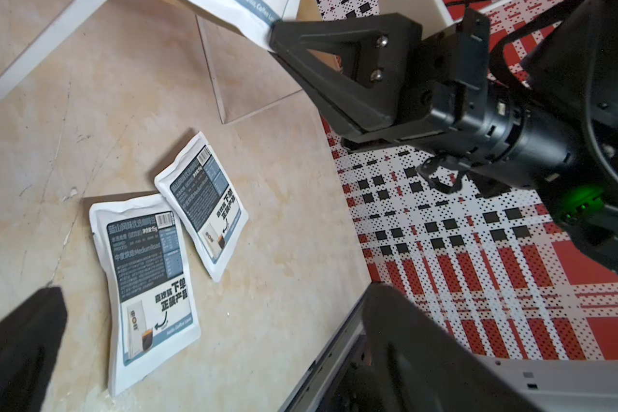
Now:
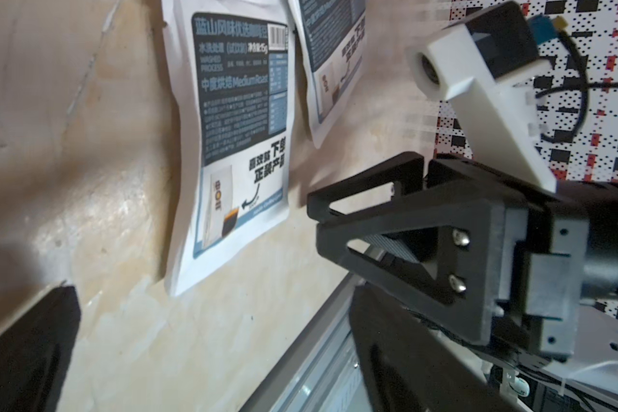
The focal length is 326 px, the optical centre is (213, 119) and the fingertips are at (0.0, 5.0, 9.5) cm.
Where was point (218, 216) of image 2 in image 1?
[137, 334]
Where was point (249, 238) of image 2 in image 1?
[170, 353]
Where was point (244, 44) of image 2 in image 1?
[139, 230]
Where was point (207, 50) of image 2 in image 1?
[116, 240]
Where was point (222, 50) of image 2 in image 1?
[126, 237]
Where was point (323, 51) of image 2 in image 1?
[201, 218]
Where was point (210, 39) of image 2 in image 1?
[118, 234]
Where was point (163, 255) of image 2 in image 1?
[106, 370]
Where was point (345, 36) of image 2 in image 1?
[216, 204]
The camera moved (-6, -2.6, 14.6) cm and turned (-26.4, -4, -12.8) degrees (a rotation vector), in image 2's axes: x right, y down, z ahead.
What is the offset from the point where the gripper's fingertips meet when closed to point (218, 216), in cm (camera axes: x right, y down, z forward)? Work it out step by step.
Same point in image 1: (137, 334)
Lens distortion: small, but non-square pixels can throw off triangulation
Estimated depth ≈ 14.7 cm
Right of the camera ≈ 0.2 cm
Down from the camera ≈ 4.1 cm
Offset = (right, down, depth) - fingertips = (0.2, 4.1, 14.7) - (0.0, 5.0, 9.5) = (0.2, -0.9, 5.2) cm
Would closing now pinch that exact spot? no
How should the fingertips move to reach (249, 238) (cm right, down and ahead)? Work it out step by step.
Same point in image 1: (170, 353)
Lens distortion: small
Without the rotation = (170, 353) rotated by (26.4, 4, 12.8) degrees = (172, 163)
Parallax in x = 172 - 249 = -77 px
Pixels from centre = 172 - 213 = -41 px
Depth = (focal length · move right - pixels from centre · move ahead) / parallax = (326 · (-6) - (-41) · 14.6) / (-77) = (-1956 - (-598.6)) / (-77) = -1357.4 / (-77) = 17.6 cm
Right of the camera ≈ 2.0 cm
Down from the camera ≈ 6.1 cm
Offset = (right, down, depth) - fingertips = (2.0, 6.1, 17.6) - (0.0, 5.0, 9.5) = (2.0, 1.1, 8.1) cm
Would closing now pinch that exact spot? no
